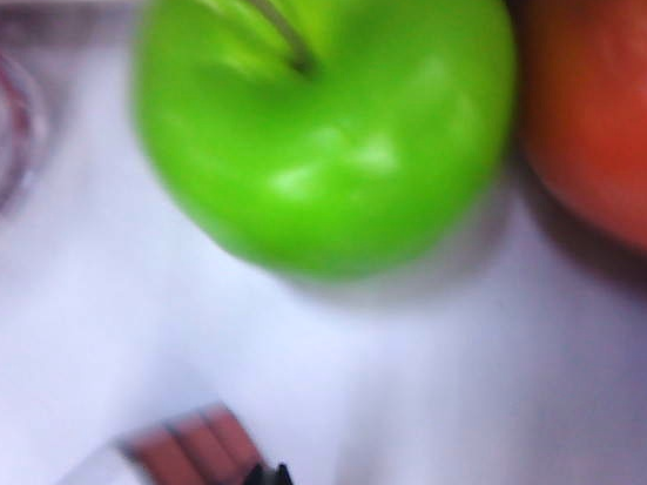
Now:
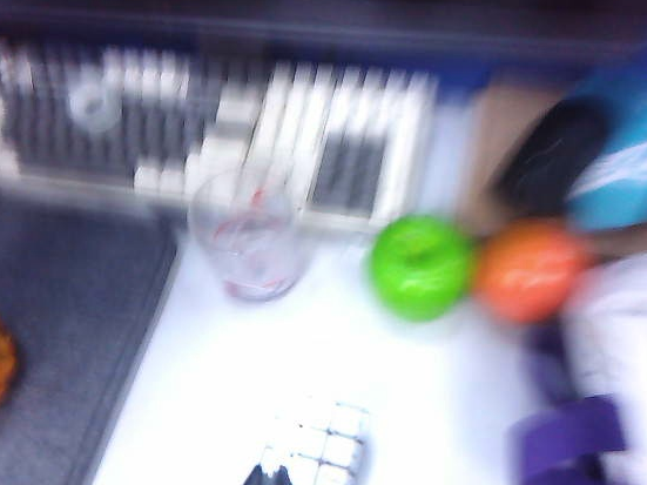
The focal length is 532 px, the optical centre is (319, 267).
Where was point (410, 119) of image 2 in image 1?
out of view
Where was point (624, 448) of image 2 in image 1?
out of view
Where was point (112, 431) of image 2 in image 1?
out of view
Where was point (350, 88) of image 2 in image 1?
out of view
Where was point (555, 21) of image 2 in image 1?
out of view
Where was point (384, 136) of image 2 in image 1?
out of view
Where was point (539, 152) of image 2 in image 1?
out of view
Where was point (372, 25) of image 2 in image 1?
out of view
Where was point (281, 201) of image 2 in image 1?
out of view
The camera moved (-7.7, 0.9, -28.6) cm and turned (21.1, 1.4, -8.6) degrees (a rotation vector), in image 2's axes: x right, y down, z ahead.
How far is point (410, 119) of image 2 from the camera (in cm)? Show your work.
In image 1: out of view, so can't triangulate
Depth by eye ≈ 46.5 cm
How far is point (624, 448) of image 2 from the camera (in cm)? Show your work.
In image 1: out of view, so can't triangulate
Depth by eye ≈ 30.6 cm
